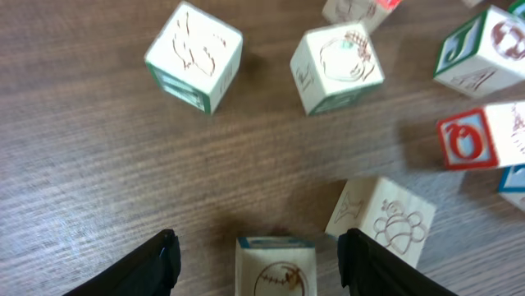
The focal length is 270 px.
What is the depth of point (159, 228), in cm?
12.3
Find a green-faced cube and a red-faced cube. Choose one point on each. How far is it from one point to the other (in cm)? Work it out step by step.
Green-faced cube: at (334, 64), depth ≈ 11.6 cm
Red-faced cube: at (481, 134), depth ≈ 12.6 cm
Gap in the image plane ≈ 8.0 cm
Depth gap = 12.6 - 11.6 = 1.0 cm
Total distance = √(gap in the image plane² + depth gap²) = √(8.0² + 1.0²) = 8.1 cm
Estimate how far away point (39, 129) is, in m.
0.123
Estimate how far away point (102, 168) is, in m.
0.124
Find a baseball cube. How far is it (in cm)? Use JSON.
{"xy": [480, 67], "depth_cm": 13.5}
